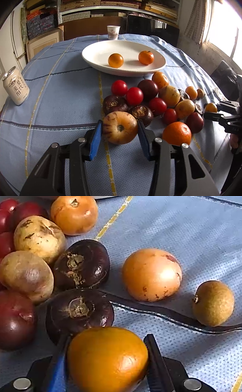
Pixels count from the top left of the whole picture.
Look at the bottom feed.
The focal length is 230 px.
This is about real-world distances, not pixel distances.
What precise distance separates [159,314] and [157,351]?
5.4 cm

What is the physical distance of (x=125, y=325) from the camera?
15.3 centimetres

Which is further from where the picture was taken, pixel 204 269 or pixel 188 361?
pixel 204 269

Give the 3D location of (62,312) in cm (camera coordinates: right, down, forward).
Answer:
(-3.6, 1.1, 14.0)

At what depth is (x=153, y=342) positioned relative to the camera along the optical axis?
0.110 meters

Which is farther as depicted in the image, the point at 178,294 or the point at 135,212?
the point at 135,212

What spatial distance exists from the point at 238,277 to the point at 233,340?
0.062 meters

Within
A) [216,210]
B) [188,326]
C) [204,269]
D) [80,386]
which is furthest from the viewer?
[216,210]

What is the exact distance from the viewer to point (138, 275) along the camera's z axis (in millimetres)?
149

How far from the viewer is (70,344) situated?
0.107 m

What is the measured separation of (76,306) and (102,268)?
0.037m

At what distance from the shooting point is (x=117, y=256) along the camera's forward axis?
195 millimetres

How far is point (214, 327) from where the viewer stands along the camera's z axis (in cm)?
14.4

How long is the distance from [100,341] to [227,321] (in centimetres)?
9.2

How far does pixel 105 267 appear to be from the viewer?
0.548ft

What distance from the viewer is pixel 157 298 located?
0.499 ft

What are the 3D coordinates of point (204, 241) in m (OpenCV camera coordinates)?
(0.075, -0.046, 0.196)
